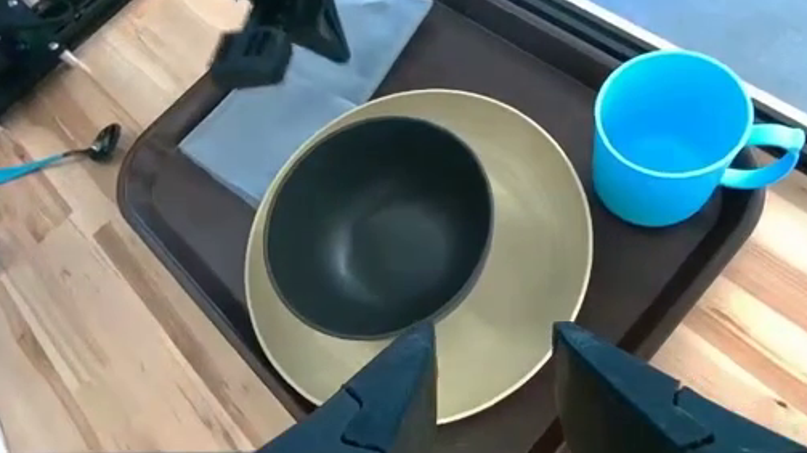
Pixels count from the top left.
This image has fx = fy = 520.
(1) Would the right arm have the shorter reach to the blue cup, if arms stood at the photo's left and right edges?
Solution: Yes
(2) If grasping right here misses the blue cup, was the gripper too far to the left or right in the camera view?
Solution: Left
